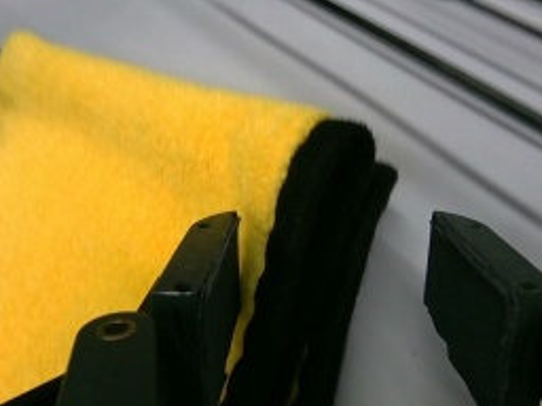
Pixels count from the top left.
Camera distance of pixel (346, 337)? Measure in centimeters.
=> approximately 10.7 centimeters
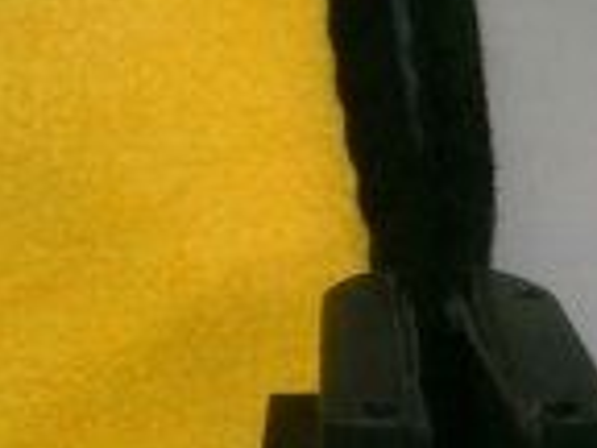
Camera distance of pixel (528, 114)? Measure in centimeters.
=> approximately 16.1 centimeters
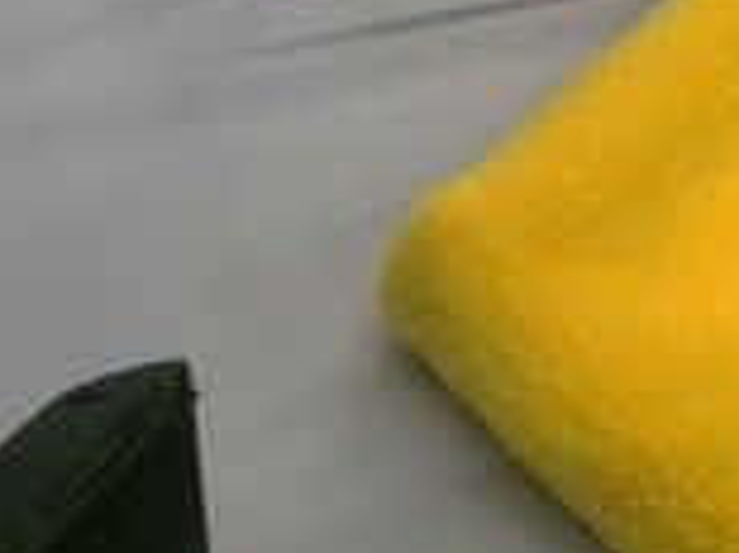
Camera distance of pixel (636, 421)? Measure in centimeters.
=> approximately 15.5 centimeters
